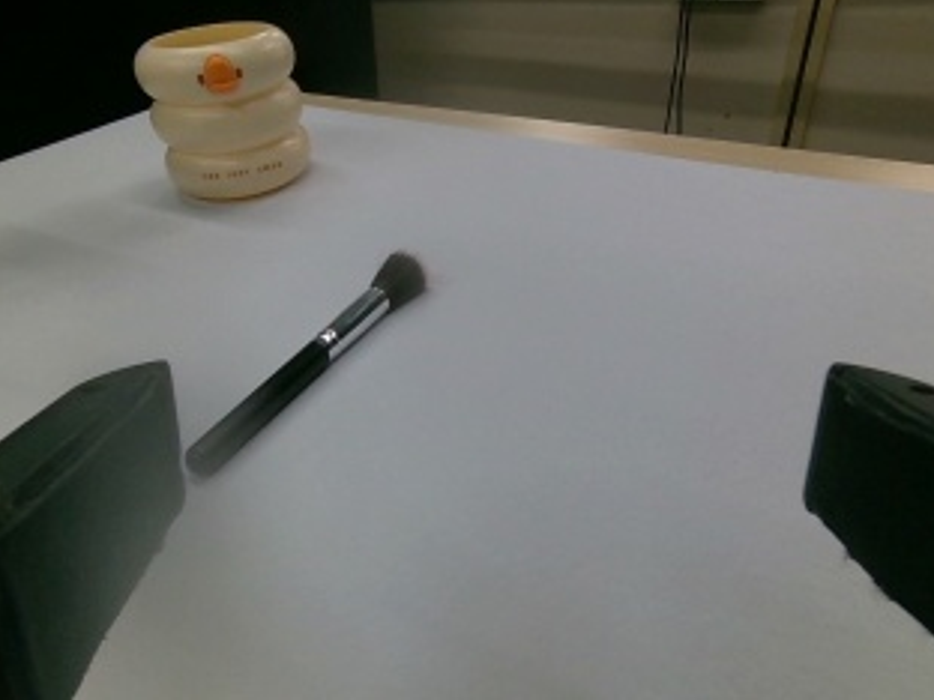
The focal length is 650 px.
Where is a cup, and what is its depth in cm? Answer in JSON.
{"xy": [223, 109], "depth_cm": 40.7}
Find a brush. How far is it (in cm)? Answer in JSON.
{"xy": [315, 357], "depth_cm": 27.4}
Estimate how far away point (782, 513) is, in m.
0.20
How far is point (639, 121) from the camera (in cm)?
152.2
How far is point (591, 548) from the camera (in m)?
0.20
